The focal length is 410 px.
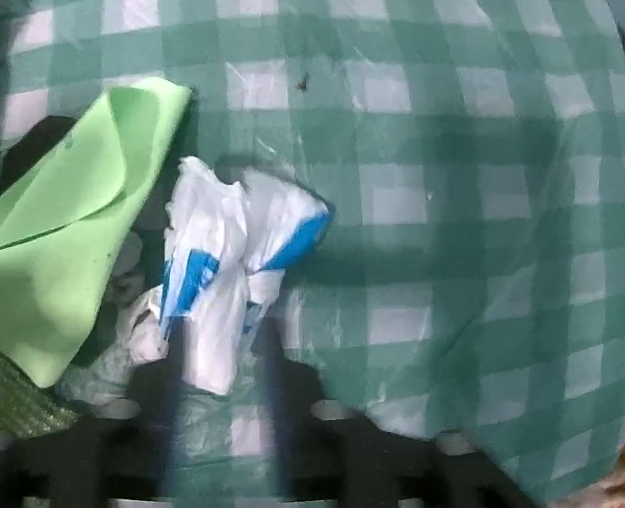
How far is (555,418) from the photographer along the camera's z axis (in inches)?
8.72

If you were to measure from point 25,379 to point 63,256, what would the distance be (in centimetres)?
9.6

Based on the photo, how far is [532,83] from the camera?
22.2 cm

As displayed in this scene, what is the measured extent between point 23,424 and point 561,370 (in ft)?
1.04

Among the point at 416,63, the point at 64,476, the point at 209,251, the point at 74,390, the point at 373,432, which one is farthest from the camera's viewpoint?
the point at 416,63

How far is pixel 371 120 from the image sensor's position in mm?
210

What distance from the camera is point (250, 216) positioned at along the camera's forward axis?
0.17 meters

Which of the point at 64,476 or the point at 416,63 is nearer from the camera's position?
the point at 64,476

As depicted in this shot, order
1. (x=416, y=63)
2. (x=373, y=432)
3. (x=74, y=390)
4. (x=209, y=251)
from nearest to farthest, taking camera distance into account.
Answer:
(x=373, y=432) → (x=209, y=251) → (x=74, y=390) → (x=416, y=63)

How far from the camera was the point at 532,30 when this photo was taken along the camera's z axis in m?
0.22

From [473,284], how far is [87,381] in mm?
214

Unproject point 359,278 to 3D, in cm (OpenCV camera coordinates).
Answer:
(2.4, 1.2, 20.9)

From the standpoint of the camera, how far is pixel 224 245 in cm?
15.6

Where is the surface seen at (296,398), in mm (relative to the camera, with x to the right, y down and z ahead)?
(-3, 32, 88)

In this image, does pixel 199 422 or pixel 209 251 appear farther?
pixel 199 422

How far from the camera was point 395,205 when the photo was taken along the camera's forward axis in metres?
0.21

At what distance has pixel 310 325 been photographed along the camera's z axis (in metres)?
0.21

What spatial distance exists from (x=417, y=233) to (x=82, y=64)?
208 millimetres

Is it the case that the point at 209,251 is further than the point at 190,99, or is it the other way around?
the point at 190,99

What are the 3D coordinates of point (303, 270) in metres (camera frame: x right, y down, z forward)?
(-0.004, 0.008, 0.205)

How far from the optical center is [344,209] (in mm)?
208

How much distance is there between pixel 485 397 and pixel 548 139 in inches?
6.12

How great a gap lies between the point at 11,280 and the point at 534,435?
29.9cm
